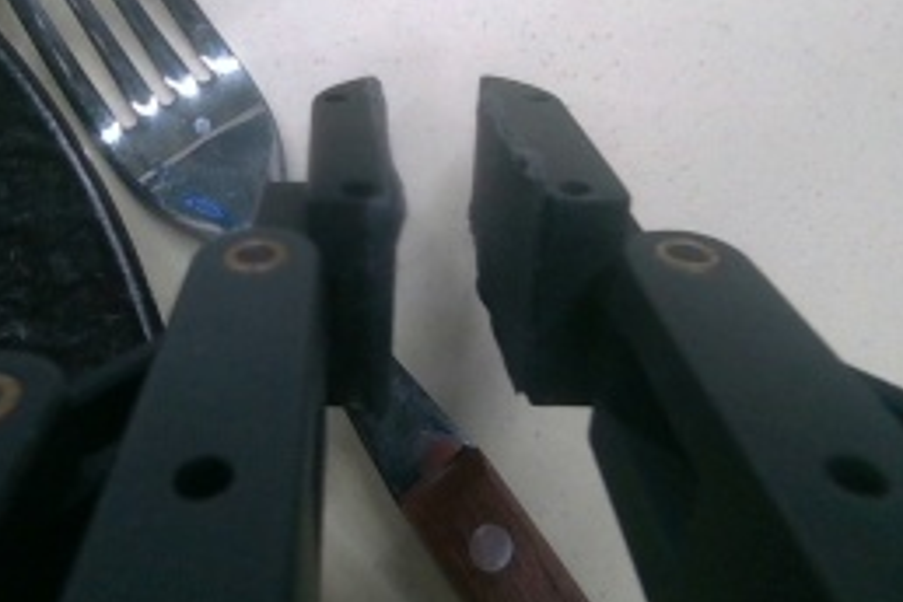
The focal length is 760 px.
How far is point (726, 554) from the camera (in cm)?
5.7
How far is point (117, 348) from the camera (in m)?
0.090
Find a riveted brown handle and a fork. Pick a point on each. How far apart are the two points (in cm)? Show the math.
Riveted brown handle: pixel (505, 568), depth ≈ 10.2 cm
Fork: pixel (194, 155), depth ≈ 11.5 cm
Gap in the image plane ≈ 7.2 cm
Depth gap = 11.5 − 10.2 = 1.3 cm
Total distance = √(gap in the image plane² + depth gap²) = √(7.2² + 1.3²) = 7.3 cm
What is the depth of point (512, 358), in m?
0.091
